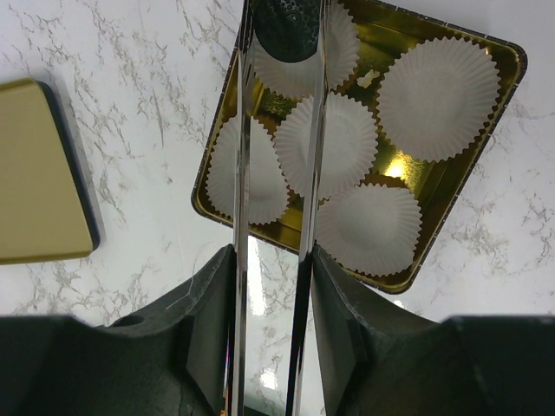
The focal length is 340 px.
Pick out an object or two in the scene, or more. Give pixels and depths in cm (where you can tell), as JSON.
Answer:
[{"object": "open gold tin", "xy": [395, 165], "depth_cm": 24.1}, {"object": "dark cookie", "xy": [285, 30]}]

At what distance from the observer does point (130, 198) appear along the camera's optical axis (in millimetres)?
328

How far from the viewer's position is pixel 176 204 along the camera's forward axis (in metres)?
0.32

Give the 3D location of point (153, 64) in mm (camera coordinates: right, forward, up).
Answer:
(-105, 290, 124)

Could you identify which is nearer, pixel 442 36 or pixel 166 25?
pixel 442 36

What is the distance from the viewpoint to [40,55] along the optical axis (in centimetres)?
31.2

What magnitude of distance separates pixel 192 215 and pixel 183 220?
12 mm

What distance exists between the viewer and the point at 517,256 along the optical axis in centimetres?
26.3

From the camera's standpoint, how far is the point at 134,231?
33.6 centimetres

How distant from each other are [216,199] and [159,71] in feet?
0.41

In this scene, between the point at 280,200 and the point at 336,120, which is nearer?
the point at 336,120

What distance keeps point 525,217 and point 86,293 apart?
42.3 cm

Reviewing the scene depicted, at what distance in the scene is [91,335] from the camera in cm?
3.9

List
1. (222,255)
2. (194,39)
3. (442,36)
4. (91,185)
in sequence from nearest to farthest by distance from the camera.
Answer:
(222,255), (442,36), (194,39), (91,185)

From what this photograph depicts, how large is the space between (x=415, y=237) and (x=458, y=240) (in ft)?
0.17

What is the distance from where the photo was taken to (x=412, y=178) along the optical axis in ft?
0.79

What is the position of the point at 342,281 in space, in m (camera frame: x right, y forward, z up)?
(0.020, 0.102, -0.022)

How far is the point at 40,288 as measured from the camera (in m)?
0.38
